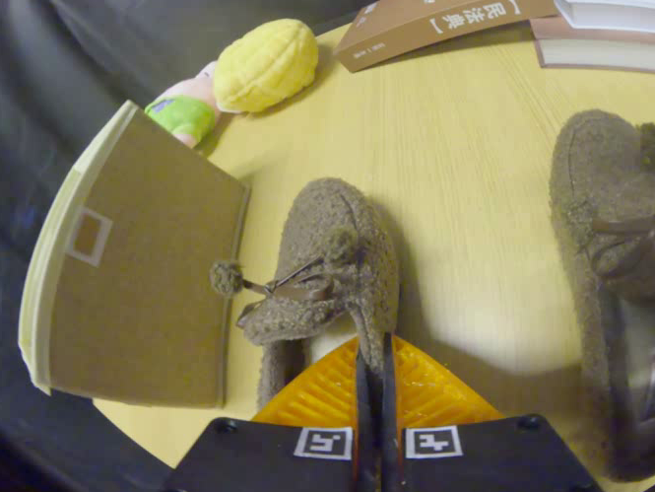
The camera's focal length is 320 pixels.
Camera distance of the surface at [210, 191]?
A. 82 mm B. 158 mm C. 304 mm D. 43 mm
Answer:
C.
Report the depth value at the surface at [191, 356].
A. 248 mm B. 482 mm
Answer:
A.
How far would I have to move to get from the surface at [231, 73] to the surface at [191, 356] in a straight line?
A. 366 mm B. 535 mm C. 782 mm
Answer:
A.
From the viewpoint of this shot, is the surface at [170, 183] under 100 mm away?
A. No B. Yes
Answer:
A.
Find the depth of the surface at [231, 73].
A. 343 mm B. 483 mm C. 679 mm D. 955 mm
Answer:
A.
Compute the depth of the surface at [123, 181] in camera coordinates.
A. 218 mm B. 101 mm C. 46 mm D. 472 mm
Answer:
A.
